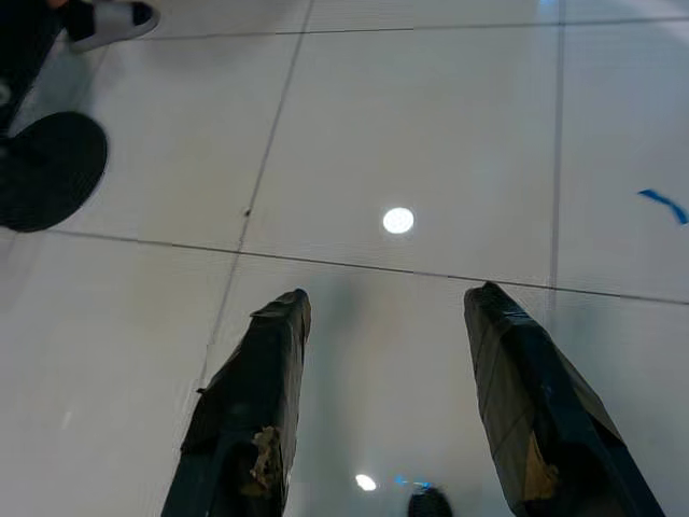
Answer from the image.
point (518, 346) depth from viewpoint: 7.8 cm.
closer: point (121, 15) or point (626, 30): Point (626, 30).
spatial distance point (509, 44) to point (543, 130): 21.1 cm.
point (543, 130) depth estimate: 80.0 cm.
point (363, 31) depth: 96.8 cm.
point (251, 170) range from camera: 90.1 cm.
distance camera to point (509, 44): 87.5 cm.
